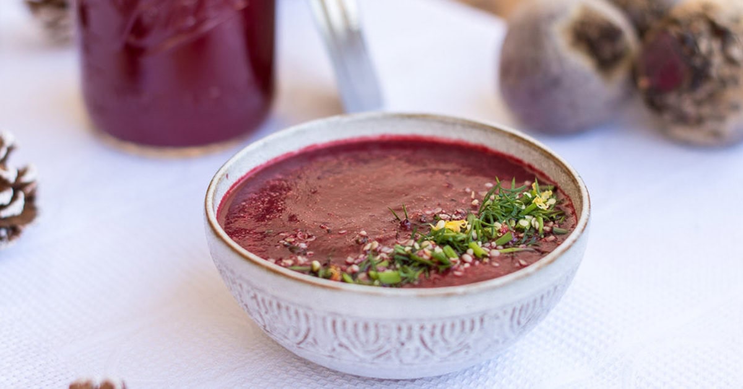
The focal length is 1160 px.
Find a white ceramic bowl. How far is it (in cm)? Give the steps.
Pixel: (396, 312)
Edges: (218, 267), (574, 274)
Size in the image = √((574 − 218)² + (274 − 267)²) = 356 px
Real size ≈ 12.4 cm
Distance = focal length × real size / size in the image = 1160 × 12.4 / 356 = 40.4 cm
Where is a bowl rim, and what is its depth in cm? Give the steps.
Pixel: (400, 291)
Edges: (204, 204), (587, 214)
Size in the image = √((587 − 204)² + (214 − 204)²) = 383 px
Real size ≈ 13.5 cm
Distance = focal length × real size / size in the image = 1160 × 13.5 / 383 = 40.9 cm
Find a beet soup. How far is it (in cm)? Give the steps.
Pixel: (399, 214)
Edges: (220, 210), (574, 217)
Size in the image = √((574 − 220)² + (217 − 210)²) = 354 px
Real size ≈ 13.8 cm
Distance = focal length × real size / size in the image = 1160 × 13.8 / 354 = 45.2 cm
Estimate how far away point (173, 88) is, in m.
0.586
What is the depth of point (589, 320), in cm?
48.0
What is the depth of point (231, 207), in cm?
46.5
